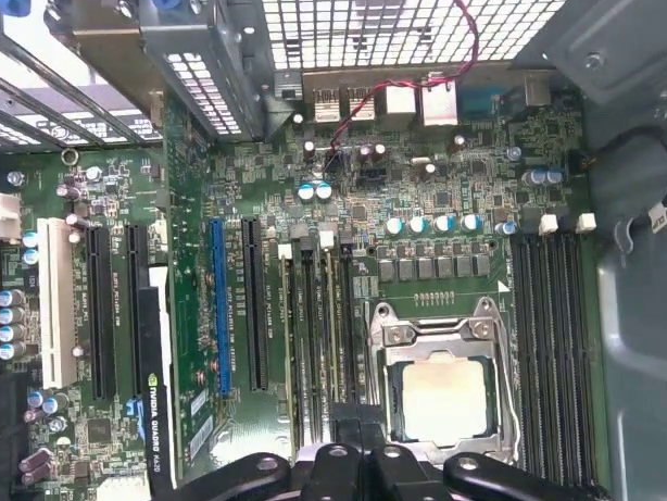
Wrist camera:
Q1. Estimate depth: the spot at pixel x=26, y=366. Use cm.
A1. 21.9 cm.

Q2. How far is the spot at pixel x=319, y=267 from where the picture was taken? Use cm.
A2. 22.7 cm.

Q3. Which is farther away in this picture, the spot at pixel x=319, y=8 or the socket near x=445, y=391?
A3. The socket near x=445, y=391.

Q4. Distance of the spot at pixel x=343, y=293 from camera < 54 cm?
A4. Yes.

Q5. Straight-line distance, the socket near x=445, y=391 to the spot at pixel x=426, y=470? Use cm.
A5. 12.6 cm.

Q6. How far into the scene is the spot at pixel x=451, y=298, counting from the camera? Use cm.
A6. 23.2 cm.

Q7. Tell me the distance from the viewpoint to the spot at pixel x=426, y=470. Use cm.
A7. 10.3 cm.

